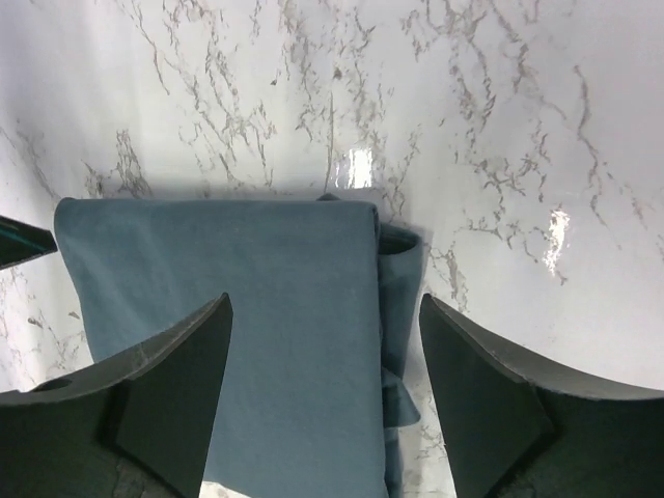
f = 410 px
Operator: what's the forward distance to the shirt @ (250, 301) from the fingertips along the gripper's pointing direction
In centimetres, please.
Robot: Approx. 5.1 centimeters
Operator: Which way is the shirt @ (250, 301), left or right of the gripper jaws?
Robot: Left
